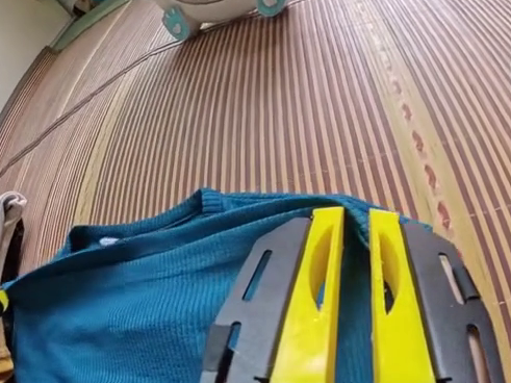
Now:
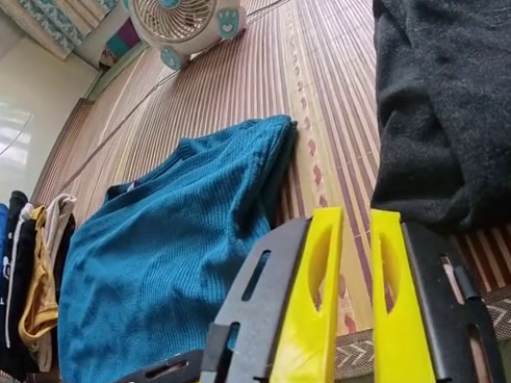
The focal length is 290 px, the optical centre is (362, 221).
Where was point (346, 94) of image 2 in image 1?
[497, 184]
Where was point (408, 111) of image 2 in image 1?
out of view
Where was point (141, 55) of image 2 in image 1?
[123, 7]
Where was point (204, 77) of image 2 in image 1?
[228, 63]
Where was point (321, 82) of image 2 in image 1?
[453, 148]
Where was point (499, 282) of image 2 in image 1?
out of view
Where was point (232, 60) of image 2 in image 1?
[276, 51]
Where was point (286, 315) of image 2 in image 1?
moved
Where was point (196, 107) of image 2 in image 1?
[220, 111]
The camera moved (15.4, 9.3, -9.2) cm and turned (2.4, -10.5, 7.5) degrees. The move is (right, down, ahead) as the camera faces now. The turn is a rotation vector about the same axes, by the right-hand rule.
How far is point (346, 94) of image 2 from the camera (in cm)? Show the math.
In image 1: (497, 184)
Lens distortion: too large to triangulate
Depth ≈ 28.1 cm
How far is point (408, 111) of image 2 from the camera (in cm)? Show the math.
In image 1: out of view, so can't triangulate
Depth ≈ 21.9 cm
